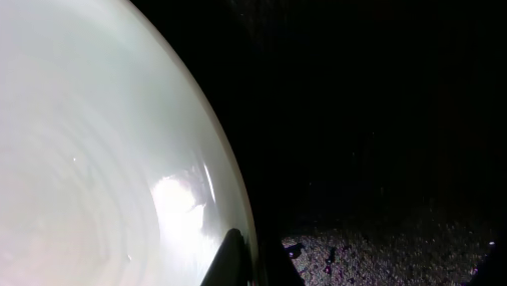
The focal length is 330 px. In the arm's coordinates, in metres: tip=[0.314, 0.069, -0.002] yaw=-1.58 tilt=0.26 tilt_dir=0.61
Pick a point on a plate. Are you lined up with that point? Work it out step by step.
Plate: pixel (56, 147)
Going straight down, the gripper lands at: (247, 235)
Offset right in the image ~ -0.066 m
Offset up in the image ~ 0.025 m
Image right, in the arm's axes = (cos(yaw), sin(yaw)) = (cos(-1.58), sin(-1.58)) = (-0.009, -1.000)
Image up, in the arm's axes = (-sin(yaw), cos(yaw)) = (1.000, -0.009)
Move = offset right * image right + offset up * image up = -0.066 * (-0.009, -1.000) + 0.025 * (1.000, -0.009) = (0.026, 0.066) m
Goal = tip + move = (0.314, 0.069) + (0.026, 0.066) = (0.340, 0.135) m
Length of the move = sqrt(0.026**2 + 0.066**2) = 0.071 m
Lined up (within 0.02 m)? 0.071 >= 0.02, so no
